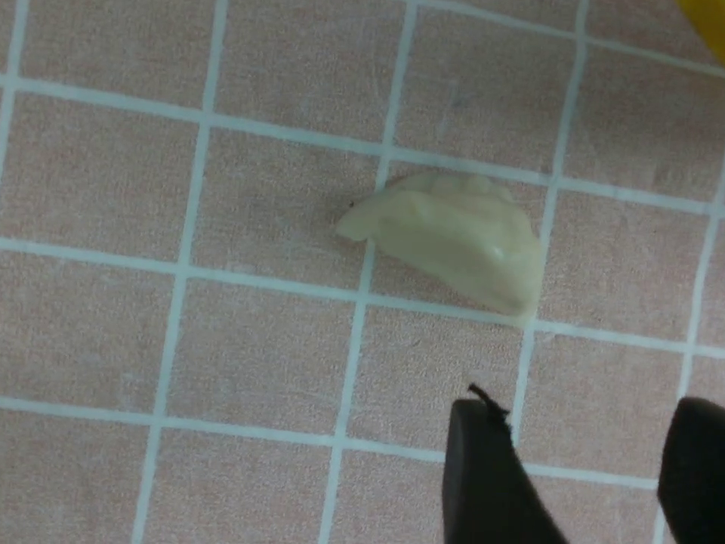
Compute the depth of pixel <476, 380> in camera coordinates. A rough figure will do.
Answer: Around 190 mm.
What depth does the camera see pixel <128, 468> at? A rough figure will do.
Answer: The camera is 172 mm from pixel <128, 468>.
How far off is pixel <628, 280> from pixel <91, 268>? A rough figure will do.
Answer: Estimated: 147 mm.
camera to pixel <344, 29> distance pls
A rough figure will do.
Answer: Roughly 183 mm from the viewpoint.
In this picture, how far from the camera is pixel <347, 193>? A rough figure will do.
Answer: I'd estimate 183 mm.
How far does the camera sit from pixel <628, 280>? A rough figure will do.
Answer: It's about 199 mm away.
How long would a straight line from pixel <476, 380> to pixel <236, 225> be? A rough figure will do.
Answer: About 78 mm, straight-line.
